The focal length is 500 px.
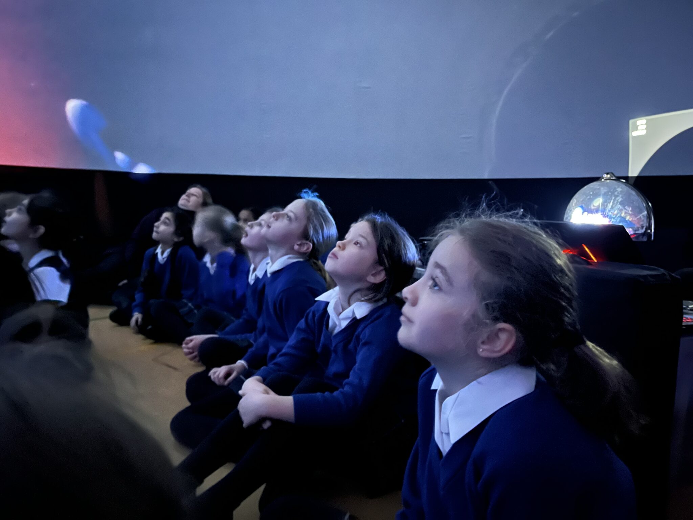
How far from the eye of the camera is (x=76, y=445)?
0.26 meters

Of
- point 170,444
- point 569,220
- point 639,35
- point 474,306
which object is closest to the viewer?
point 170,444

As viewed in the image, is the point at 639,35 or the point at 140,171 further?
the point at 140,171

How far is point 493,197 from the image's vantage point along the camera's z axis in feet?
11.2

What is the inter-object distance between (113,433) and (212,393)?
59.7 inches

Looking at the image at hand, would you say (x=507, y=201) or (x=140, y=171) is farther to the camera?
(x=140, y=171)

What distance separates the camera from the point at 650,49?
293 cm

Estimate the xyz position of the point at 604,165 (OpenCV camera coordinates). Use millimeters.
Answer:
(1616, -590, 3139)

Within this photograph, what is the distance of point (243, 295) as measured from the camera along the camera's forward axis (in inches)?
108

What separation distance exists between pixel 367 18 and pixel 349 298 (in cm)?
283

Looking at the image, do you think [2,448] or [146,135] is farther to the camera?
[146,135]

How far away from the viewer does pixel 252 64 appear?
12.6 ft

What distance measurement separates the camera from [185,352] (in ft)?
6.84

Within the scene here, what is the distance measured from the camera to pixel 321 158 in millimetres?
3766

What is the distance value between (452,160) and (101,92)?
283cm

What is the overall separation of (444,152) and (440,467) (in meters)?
2.97

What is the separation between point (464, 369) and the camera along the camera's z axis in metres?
0.80

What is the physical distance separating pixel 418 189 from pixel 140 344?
2.07m

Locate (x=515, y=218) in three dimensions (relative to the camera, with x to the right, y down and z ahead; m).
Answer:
(0.35, -0.09, 1.03)

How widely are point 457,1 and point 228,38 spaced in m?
1.74

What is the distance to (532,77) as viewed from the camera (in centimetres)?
320

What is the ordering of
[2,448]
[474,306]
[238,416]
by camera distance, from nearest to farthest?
[2,448]
[474,306]
[238,416]

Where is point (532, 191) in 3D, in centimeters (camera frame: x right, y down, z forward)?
(122, -45, 330)
